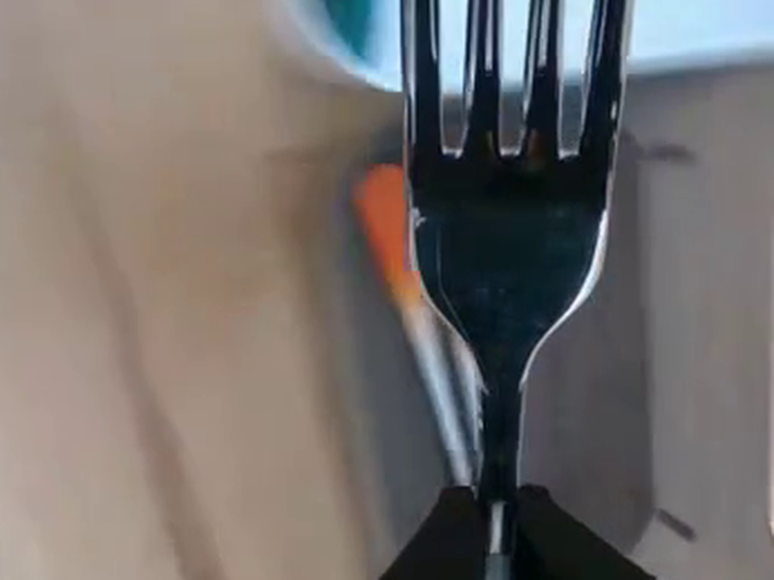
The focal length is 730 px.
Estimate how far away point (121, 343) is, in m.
0.21
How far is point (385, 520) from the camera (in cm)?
26.1
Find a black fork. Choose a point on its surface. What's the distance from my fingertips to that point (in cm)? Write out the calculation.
Where the fingertips would meet: pixel (503, 514), depth ~ 10.9 cm
Black fork: pixel (506, 204), depth ~ 9.5 cm
Forward = object depth - fingertip depth = 9.5 - 10.9 = -1.4 cm
Right of the fingertips ~ -0.1 cm
Down from the fingertips ~ -4.3 cm
Total distance = sqrt(forward**2 + right**2 + down**2) = sqrt((-1.4)**2 + (-0.1)**2 + (-4.3)**2) = 4.5 cm
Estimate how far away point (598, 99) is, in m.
0.09
